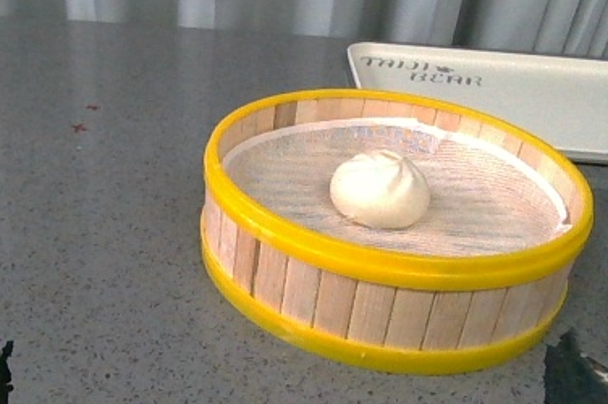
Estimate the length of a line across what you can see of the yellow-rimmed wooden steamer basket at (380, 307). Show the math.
Real size ≈ 18.5 cm
Opposite edges: (206, 194), (571, 267)
Apparent size = √((571 − 206)² + (267 − 194)²) = 372 px
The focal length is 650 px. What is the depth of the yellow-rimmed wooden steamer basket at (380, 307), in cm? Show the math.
Distance from the camera = focal length × real size ÷ apparent size = 650 × 18.5 ÷ 372 = 32.3 cm
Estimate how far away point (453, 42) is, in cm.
83.9
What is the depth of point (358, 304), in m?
0.300
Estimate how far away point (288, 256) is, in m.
0.305
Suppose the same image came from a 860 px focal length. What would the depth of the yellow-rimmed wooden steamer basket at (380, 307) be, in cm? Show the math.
Distance from the camera = focal length × real size ÷ apparent size = 860 × 18.5 ÷ 372 = 42.8 cm
